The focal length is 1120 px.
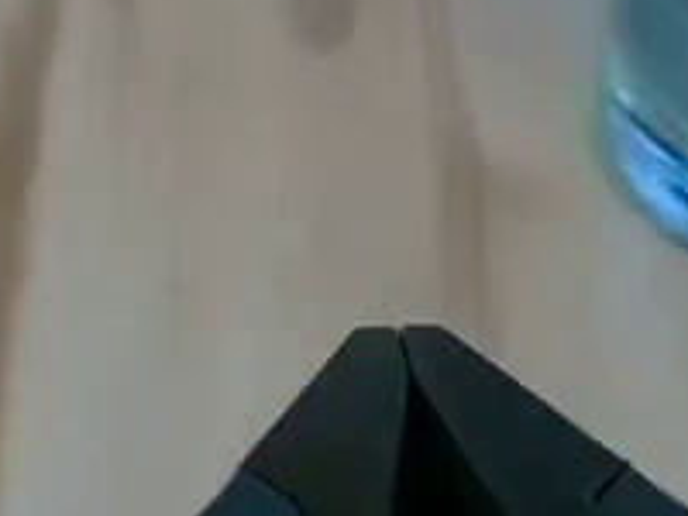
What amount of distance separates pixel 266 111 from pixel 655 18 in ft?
0.286

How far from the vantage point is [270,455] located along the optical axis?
0.252 feet

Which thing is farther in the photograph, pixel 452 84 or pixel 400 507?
pixel 452 84

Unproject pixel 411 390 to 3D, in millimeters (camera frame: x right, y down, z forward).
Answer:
(5, 10, 90)

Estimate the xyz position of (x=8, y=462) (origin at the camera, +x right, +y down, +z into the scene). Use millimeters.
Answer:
(-63, 38, 208)

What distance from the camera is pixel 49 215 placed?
0.772 feet

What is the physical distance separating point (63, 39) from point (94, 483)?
0.356 ft

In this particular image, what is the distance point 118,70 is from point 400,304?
0.087m

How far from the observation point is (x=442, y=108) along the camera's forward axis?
0.257 m

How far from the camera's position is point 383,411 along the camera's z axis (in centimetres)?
8.5

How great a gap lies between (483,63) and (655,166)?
0.054 m

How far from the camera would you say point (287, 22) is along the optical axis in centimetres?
26.7

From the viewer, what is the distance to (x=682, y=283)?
0.781 feet

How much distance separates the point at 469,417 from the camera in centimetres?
8.4

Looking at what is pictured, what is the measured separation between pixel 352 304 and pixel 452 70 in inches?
2.64

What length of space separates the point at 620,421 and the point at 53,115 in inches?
5.44

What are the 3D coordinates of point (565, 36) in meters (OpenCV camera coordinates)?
(0.054, -0.054, 0.271)

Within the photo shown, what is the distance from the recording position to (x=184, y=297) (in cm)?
22.8

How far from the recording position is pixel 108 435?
0.697 feet

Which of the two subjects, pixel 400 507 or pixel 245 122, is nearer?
pixel 400 507
